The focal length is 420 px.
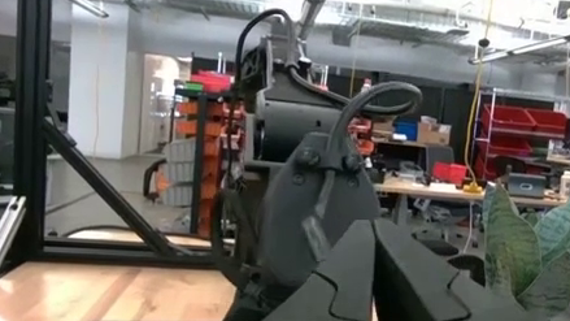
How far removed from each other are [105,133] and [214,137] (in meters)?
2.895

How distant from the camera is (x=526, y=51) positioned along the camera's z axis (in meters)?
4.459

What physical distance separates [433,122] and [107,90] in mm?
3568

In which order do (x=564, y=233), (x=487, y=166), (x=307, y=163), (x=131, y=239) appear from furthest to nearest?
1. (x=487, y=166)
2. (x=131, y=239)
3. (x=564, y=233)
4. (x=307, y=163)

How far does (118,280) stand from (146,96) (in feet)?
14.937

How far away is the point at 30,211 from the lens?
0.708 metres

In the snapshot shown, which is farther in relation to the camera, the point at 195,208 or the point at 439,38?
the point at 439,38

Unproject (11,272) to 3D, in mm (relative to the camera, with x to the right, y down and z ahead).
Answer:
(-404, 166, 663)

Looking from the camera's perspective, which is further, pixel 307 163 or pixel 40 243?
pixel 40 243

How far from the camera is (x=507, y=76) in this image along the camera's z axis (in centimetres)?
458.1

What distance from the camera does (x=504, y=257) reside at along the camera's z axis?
370mm

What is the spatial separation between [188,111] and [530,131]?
2.883 m

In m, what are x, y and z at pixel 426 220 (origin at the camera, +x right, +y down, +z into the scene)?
(1.237, 0.520, 3.530)

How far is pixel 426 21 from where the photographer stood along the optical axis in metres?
4.441

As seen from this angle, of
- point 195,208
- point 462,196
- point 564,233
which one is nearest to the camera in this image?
point 564,233

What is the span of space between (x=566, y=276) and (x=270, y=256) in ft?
0.972

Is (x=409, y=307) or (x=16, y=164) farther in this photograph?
(x=16, y=164)

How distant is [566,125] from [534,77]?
126.5 centimetres

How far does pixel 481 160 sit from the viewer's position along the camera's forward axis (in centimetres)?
347.5

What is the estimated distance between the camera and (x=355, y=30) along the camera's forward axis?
15.003 ft

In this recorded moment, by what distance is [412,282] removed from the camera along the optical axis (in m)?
0.068

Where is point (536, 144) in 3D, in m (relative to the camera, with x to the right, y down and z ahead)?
(2.243, -0.140, 3.494)

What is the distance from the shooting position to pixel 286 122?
11.73 inches
